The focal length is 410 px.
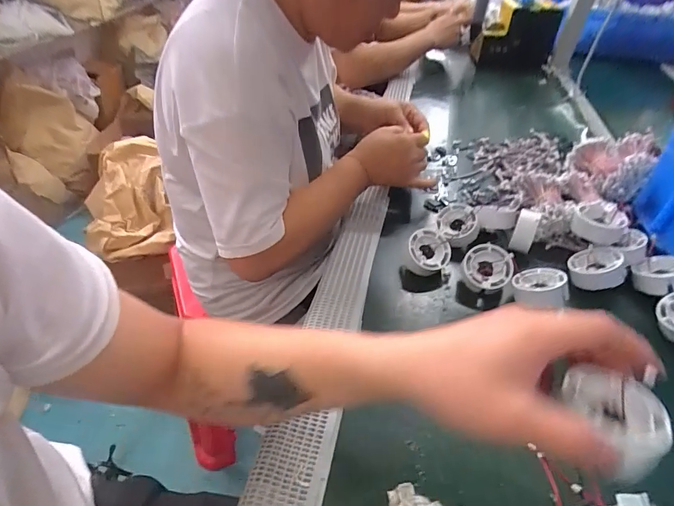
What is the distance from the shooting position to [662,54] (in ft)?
4.01

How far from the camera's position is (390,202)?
0.64 m

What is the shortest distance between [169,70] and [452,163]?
486mm

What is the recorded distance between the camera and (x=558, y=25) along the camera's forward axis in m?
1.06

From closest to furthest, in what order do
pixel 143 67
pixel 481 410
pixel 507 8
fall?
1. pixel 481 410
2. pixel 507 8
3. pixel 143 67

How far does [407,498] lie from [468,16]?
115.0cm

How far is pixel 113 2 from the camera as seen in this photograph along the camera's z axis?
1.39 m

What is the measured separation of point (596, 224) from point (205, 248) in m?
0.54

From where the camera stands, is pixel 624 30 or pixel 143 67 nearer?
pixel 624 30

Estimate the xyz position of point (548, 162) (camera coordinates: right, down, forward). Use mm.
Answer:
(352, -151, 691)

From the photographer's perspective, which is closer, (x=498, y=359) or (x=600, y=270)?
(x=498, y=359)

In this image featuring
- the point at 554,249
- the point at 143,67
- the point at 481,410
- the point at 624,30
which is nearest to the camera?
the point at 481,410

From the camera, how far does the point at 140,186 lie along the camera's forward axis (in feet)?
3.85

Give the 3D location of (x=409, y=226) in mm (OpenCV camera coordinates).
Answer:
(103, -38, 589)

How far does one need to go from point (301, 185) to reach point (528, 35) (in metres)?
0.86

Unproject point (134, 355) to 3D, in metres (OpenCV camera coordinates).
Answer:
(-0.167, 0.084, 0.332)

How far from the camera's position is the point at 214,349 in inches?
13.15

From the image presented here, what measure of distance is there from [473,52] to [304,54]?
0.86m

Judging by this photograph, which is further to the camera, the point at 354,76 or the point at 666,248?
the point at 354,76

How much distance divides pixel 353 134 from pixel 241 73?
350 mm

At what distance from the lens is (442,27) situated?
1.01m

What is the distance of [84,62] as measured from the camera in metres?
1.89

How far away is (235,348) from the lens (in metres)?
0.33
